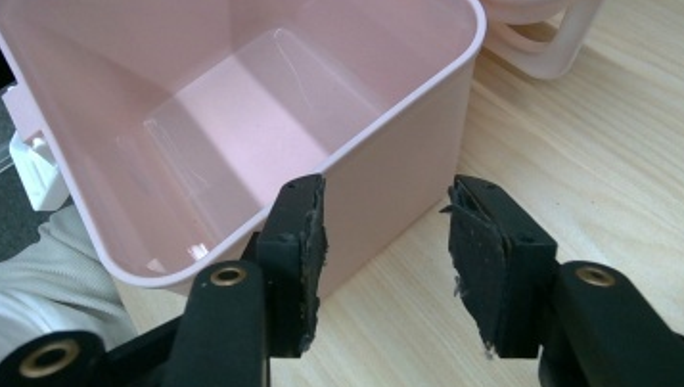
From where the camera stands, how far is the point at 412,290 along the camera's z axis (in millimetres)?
237

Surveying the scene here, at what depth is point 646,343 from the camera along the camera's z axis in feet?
0.177

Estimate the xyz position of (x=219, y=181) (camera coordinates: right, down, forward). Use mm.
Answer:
(-85, -9, 290)

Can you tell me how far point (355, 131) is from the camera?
0.287m

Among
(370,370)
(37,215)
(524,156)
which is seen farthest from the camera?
(37,215)

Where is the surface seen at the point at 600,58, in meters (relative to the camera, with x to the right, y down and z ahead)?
(0.178, -0.093, 0.277)

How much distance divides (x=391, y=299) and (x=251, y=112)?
0.171 meters

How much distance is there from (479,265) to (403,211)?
135 millimetres

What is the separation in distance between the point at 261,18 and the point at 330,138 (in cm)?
12.1

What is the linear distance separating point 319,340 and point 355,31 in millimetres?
185

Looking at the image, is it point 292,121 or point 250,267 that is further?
point 292,121

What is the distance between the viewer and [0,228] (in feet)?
3.575

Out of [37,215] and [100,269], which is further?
[37,215]

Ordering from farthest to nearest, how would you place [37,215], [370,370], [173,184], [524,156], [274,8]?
1. [37,215]
2. [274,8]
3. [173,184]
4. [524,156]
5. [370,370]

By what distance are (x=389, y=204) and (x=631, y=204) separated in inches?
5.79

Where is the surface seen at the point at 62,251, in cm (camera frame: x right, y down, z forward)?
(-23.5, 4.9, 35.5)

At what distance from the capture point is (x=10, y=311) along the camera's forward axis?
312 millimetres

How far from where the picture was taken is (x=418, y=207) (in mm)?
233

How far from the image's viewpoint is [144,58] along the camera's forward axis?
293 millimetres

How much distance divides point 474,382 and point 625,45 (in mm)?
245

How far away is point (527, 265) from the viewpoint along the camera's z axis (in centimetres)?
7.2

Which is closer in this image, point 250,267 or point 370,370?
point 250,267

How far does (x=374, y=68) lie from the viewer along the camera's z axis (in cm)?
26.7
